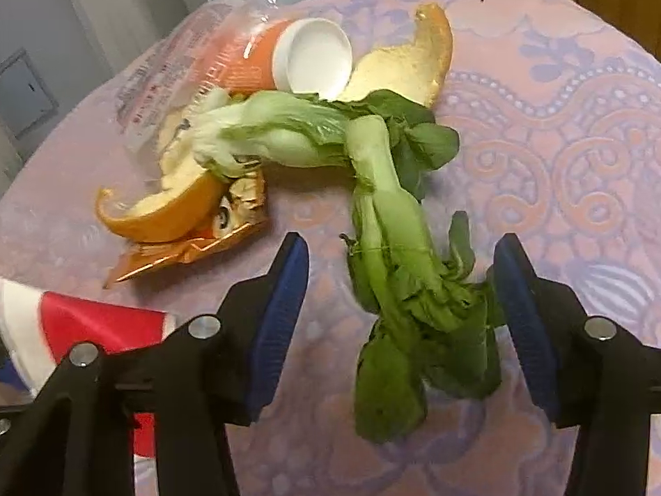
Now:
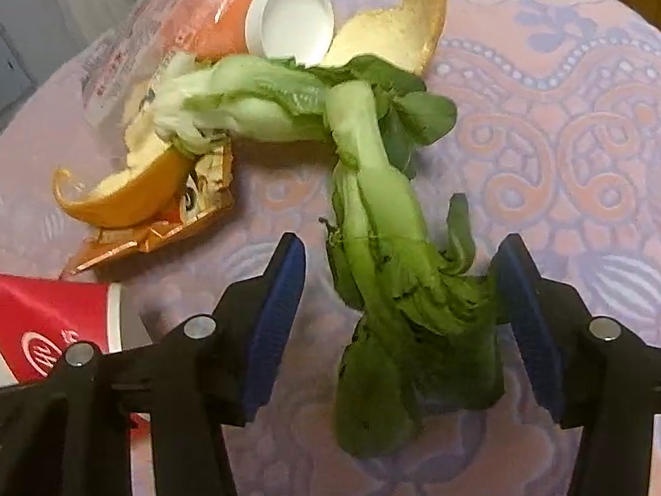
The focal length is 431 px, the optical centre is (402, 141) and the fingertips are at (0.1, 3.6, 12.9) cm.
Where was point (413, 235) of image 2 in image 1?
[419, 246]
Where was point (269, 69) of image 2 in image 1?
[296, 103]
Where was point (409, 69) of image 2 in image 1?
[420, 102]
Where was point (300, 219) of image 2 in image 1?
[324, 235]
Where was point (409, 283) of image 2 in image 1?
[415, 287]
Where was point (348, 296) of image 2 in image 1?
[366, 301]
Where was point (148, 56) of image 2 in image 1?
[183, 88]
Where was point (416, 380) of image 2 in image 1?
[423, 372]
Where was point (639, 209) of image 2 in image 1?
[626, 224]
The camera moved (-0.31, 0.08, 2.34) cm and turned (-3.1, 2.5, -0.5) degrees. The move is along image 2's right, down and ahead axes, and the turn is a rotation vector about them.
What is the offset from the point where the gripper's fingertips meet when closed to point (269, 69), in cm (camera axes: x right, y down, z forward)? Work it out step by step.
Same point in image 1: (296, 103)
Lens distortion: too large to triangulate
Depth ≈ 15.7 cm
Right of the camera ≈ -5.1 cm
Down from the camera ≈ -2.8 cm
From the fingertips = (right, down, depth) - fingertips = (-5.1, -2.8, 15.7) - (0.1, 3.6, 12.9) = (-5.2, -6.4, 2.8) cm
Is that point where the fingertips would close? no
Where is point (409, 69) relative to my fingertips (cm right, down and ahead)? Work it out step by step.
Same point in image 1: (420, 102)
Lens distortion: small
Without the rotation = (420, 102) rotated by (3.1, -2.5, 0.5) degrees = (402, 78)
Disparity in y = 78 - 69 = 9 px, too small to triangulate
Depth ≈ 18.7 cm
Right of the camera = (x - centre x) * depth / focal length = (409 - 402) * 18.7 / 431 = 0.3 cm
Down from the camera = (y - centre y) * depth / focal length = (69 - 141) * 18.7 / 431 = -3.1 cm
From the fingertips = (right, down, depth) - fingertips = (0.3, -3.1, 18.7) - (0.1, 3.6, 12.9) = (0.2, -6.7, 5.8) cm
Is that point where the fingertips would close? no
